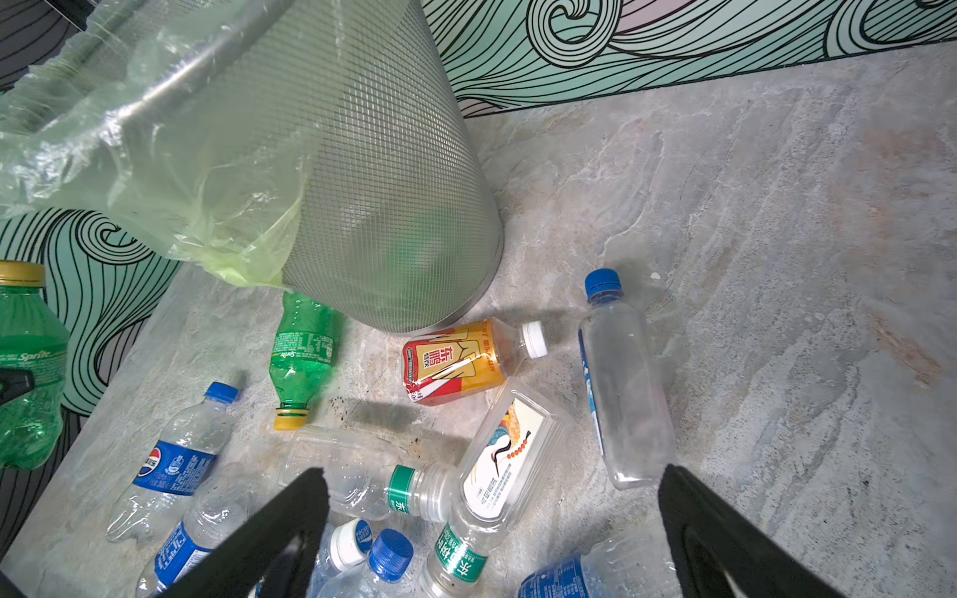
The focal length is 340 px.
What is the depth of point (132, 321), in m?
0.603
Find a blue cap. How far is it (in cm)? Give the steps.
Pixel: (390, 557)
Edge pixels: (373, 545), (407, 565)
Apparent size = √((407 − 373)² + (565 − 545)²) = 39 px
Actual size ≈ 3.1 cm
Distance = focal length × actual size ÷ apparent size = 340 × 3.1 ÷ 39 = 27.0 cm
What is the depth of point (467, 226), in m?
0.311
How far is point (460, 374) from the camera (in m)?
0.292
